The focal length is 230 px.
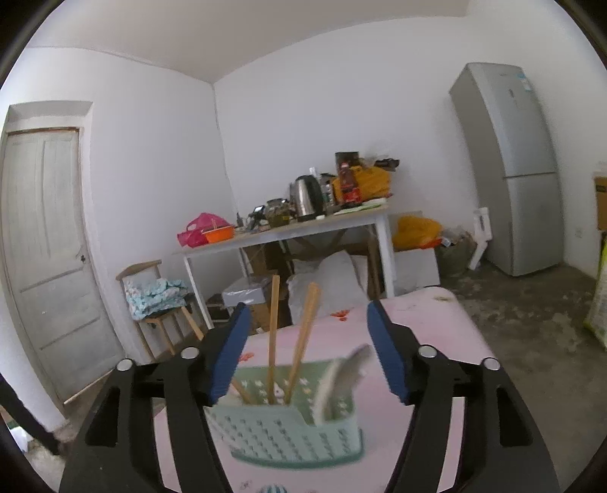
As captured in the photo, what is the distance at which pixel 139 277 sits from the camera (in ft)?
4.336

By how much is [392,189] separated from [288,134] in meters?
1.093

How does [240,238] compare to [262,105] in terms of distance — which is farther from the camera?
[262,105]

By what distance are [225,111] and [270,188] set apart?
3.710ft

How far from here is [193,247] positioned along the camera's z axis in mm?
1184

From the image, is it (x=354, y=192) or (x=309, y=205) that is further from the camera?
(x=354, y=192)

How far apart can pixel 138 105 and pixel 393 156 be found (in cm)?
228.3

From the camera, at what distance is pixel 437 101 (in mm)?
1543

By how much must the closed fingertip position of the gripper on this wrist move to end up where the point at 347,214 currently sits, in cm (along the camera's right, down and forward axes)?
(13.6, -16.7, 72.3)

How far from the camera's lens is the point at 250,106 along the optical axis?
207.4 cm

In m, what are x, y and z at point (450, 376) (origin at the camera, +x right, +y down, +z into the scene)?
(0.048, 0.044, 0.061)

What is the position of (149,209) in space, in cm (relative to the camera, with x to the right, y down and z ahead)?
(-124.6, -31.1, 147.4)

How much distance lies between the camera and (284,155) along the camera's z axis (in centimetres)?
208.1

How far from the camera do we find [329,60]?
172.1cm

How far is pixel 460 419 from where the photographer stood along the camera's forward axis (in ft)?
0.634

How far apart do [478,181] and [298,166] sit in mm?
1630

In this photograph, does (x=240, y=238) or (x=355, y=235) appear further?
(x=355, y=235)

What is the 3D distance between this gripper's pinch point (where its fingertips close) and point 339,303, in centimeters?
137.3

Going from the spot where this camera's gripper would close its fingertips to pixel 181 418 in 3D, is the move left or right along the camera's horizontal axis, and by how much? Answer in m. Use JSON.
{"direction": "left", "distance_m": 0.037}

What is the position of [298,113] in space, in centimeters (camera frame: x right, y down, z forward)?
(-11.0, -128.5, 195.0)

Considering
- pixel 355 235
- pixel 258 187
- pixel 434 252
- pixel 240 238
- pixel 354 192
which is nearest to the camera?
pixel 240 238

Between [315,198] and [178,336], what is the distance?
4.808 ft

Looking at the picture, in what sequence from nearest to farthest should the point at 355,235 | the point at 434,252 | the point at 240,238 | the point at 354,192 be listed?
the point at 240,238 → the point at 354,192 → the point at 434,252 → the point at 355,235

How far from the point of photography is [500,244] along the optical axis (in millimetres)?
1347

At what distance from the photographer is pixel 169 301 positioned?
120.2 centimetres

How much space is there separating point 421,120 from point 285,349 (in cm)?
204.4

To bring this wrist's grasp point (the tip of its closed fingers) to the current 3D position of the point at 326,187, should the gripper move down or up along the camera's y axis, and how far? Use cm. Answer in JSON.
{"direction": "up", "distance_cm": 34.9}
